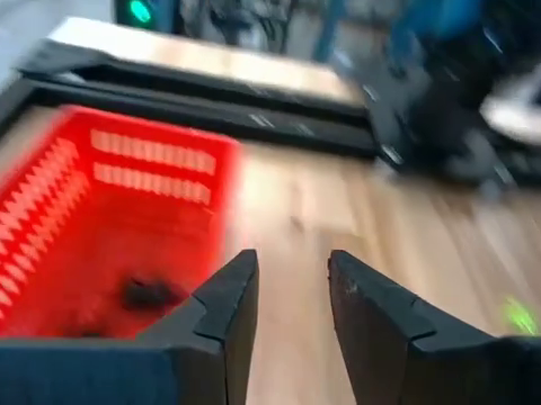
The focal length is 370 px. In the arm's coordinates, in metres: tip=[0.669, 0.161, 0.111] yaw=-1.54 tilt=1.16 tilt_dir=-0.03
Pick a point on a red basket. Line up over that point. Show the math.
Red basket: pixel (70, 214)
Where the gripper would land: (255, 394)
Error right in the image ≈ -0.121 m
Error up in the image ≈ 0.098 m
Image right, in the arm's axes = (cos(yaw), sin(yaw)) = (cos(-1.54), sin(-1.54)) = (0.031, -1.000)
Image up, in the arm's axes = (-sin(yaw), cos(yaw)) = (1.000, 0.031)
Move = error right · image right + error up · image up = -0.121 · (0.031, -1.000) + 0.098 · (1.000, 0.031) = (0.094, 0.124) m
Goal = tip + move = (0.669, 0.161) + (0.094, 0.124) = (0.763, 0.285) m
Length of the move = √(0.094² + 0.124²) = 0.156 m
Lined up before moving (within 0.02 m)? 0.156 ≥ 0.02, so no
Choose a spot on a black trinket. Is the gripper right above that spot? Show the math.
Black trinket: pixel (144, 295)
Where the gripper would land: (255, 394)
Error right in the image ≈ -0.063 m
Error up in the image ≈ 0.045 m
Image right, in the arm's axes = (cos(yaw), sin(yaw)) = (cos(-1.54), sin(-1.54)) = (0.031, -1.000)
Image up, in the arm's axes = (-sin(yaw), cos(yaw)) = (1.000, 0.031)
Move = error right · image right + error up · image up = -0.063 · (0.031, -1.000) + 0.045 · (1.000, 0.031) = (0.043, 0.064) m
Goal = tip + move = (0.669, 0.161) + (0.043, 0.064) = (0.712, 0.225) m
Length of the move = √(0.043² + 0.064²) = 0.077 m
Lined up (within 0.02 m)? 0.077 ≥ 0.02, so no
